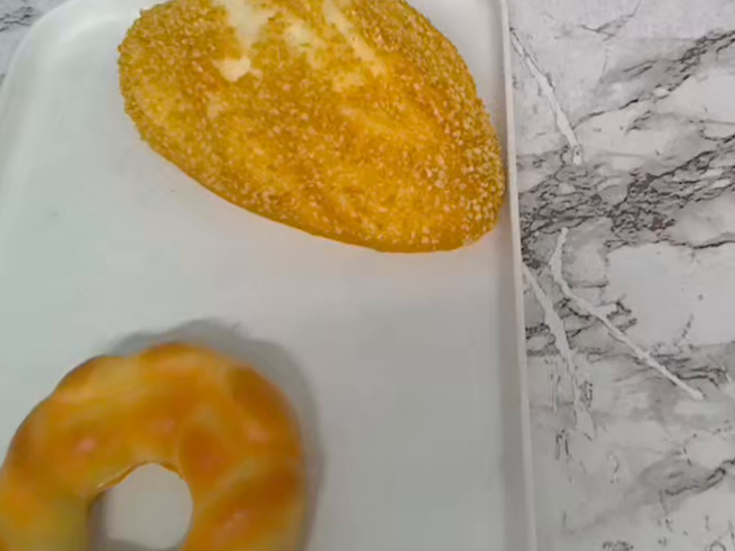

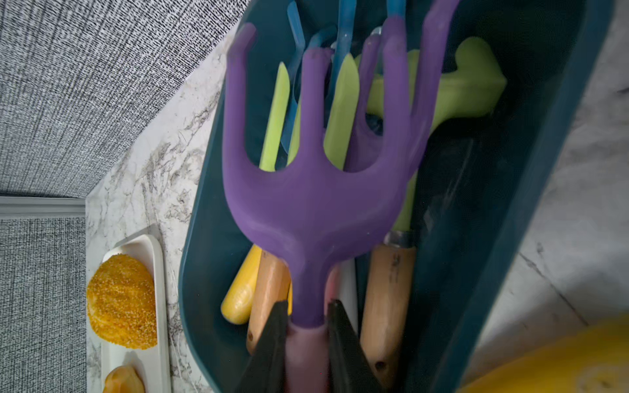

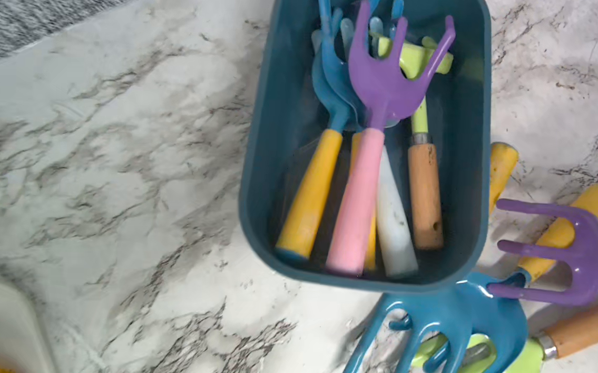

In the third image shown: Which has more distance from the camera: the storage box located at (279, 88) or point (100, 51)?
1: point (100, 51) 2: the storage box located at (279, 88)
1
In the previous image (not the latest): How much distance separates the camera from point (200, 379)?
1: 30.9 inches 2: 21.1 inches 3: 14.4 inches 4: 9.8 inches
4
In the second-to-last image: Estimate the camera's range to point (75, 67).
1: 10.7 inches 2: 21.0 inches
1
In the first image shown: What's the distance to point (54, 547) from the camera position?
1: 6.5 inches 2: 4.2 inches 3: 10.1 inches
3
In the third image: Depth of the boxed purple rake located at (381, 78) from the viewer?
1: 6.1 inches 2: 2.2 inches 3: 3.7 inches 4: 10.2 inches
4
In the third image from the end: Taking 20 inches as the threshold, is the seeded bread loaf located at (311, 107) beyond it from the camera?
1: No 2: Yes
1
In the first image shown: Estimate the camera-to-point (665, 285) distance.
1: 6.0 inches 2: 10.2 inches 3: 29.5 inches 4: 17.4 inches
2
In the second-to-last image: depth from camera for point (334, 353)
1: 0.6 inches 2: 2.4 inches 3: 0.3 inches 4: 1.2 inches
2
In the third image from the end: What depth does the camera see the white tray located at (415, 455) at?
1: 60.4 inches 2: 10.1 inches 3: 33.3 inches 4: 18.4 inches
2
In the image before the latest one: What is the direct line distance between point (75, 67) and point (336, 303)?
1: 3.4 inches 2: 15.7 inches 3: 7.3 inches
2
